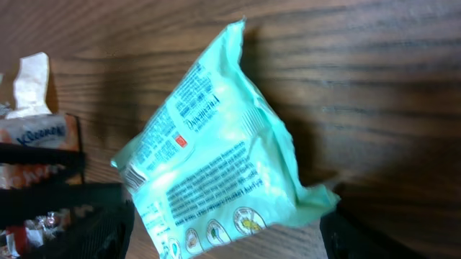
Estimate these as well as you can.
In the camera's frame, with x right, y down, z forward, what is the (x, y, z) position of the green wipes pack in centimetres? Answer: -0.9, 1.6, 9.8
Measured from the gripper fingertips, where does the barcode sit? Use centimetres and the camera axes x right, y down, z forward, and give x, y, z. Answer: -5.0, -0.7, 3.1
